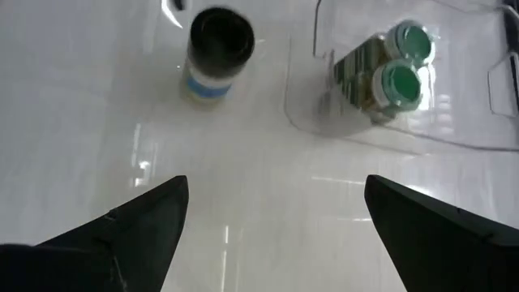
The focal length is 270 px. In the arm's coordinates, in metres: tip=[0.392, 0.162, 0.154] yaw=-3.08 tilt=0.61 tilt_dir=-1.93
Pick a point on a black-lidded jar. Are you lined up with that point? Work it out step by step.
Black-lidded jar: at (220, 48)
Spot straight below the gripper: (224, 194)
Offset right in the image ≈ -0.021 m
Offset up in the image ≈ 0.093 m
Image right, in the arm's axes = (cos(yaw), sin(yaw)) = (cos(-3.08), sin(-3.08)) = (-0.998, -0.062)
Image up, in the arm's axes = (-sin(yaw), cos(yaw)) = (0.062, -0.998)
Move = offset right · image right + offset up · image up = -0.021 · (-0.998, -0.062) + 0.093 · (0.062, -0.998) = (0.027, -0.092) m
New position = tip + move = (0.392, 0.162) + (0.027, -0.092) = (0.419, 0.070) m
Distance to move = √(0.027² + (-0.092)²) = 0.096 m
Lined up (within 0.02 m)? 0.096 ≥ 0.02, so no
